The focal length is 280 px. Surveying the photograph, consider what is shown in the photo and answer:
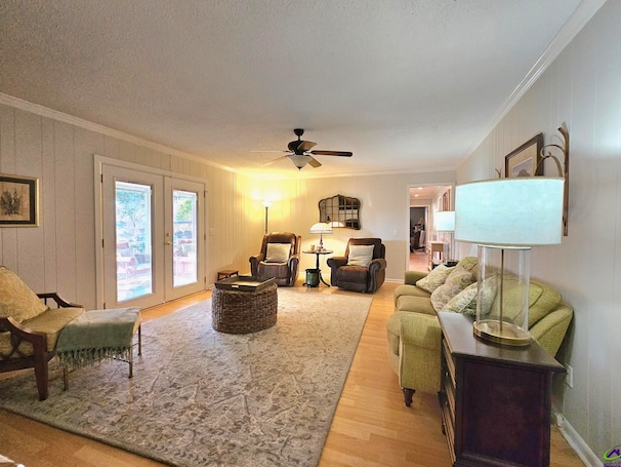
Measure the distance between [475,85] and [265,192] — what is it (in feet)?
17.1

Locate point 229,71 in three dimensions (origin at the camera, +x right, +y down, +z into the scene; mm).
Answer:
(-619, -1228, 2107)

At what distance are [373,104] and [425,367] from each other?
228 cm

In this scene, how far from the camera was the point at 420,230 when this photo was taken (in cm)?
1354

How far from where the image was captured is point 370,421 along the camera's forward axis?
180cm

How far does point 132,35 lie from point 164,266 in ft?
10.8

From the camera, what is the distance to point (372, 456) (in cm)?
153

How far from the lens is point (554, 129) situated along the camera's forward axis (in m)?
1.84

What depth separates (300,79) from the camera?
223 cm

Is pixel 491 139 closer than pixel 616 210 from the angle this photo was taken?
No

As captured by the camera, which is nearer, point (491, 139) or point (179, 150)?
point (491, 139)

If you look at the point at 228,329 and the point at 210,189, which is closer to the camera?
the point at 228,329

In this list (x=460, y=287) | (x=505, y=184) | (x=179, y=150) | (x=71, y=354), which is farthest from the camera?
(x=179, y=150)

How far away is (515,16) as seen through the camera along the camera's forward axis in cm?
157

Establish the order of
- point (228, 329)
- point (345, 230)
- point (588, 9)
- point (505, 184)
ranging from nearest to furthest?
point (505, 184) → point (588, 9) → point (228, 329) → point (345, 230)

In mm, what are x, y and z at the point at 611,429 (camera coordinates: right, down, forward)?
(1391, 905, 1332)

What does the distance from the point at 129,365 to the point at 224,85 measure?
242 cm

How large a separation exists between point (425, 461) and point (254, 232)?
573 cm

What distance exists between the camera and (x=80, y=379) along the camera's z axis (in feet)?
7.17

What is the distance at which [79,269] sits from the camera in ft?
10.5

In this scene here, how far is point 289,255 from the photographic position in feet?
19.1

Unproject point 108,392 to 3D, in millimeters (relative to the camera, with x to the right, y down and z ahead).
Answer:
(-1458, 1141, 2022)

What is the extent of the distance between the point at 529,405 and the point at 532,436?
0.13m
